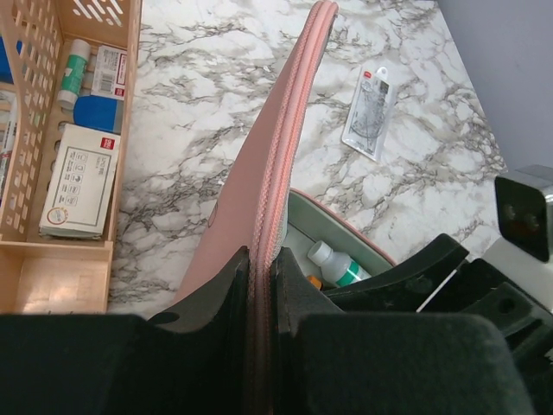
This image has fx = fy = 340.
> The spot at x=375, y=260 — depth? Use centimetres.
The spot at x=375, y=260 sits about 43.2 cm away.
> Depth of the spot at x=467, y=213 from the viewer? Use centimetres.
Maybe 64.2 cm.
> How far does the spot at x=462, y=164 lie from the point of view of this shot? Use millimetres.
It's 671 mm away.
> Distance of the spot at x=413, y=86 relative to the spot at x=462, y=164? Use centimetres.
Estimated: 18.3 cm.
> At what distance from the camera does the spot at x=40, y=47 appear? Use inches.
The spot at x=40, y=47 sits about 12.2 in away.
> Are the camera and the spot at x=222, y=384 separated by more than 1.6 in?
Yes
